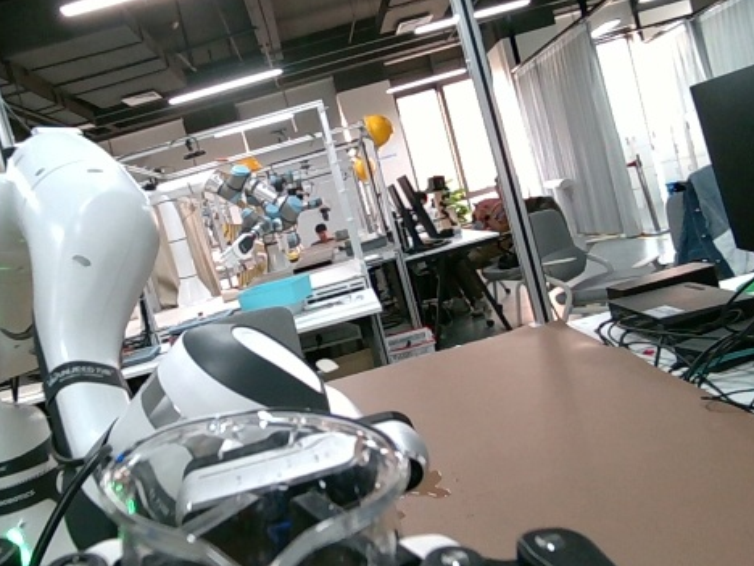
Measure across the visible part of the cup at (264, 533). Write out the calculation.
Real size ≈ 4.7 cm
Edge pixels: (121, 533), (395, 533)
Apparent size = 395 − 121 = 274 px
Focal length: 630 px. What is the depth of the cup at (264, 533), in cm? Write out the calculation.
Distance from the camera = focal length × real size ÷ apparent size = 630 × 4.7 ÷ 274 = 10.8 cm
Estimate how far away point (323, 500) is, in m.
0.115
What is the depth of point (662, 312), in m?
1.197
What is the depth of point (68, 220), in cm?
50.2
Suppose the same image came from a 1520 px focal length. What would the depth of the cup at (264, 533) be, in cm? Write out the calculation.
Distance from the camera = focal length × real size ÷ apparent size = 1520 × 4.7 ÷ 274 = 26.1 cm
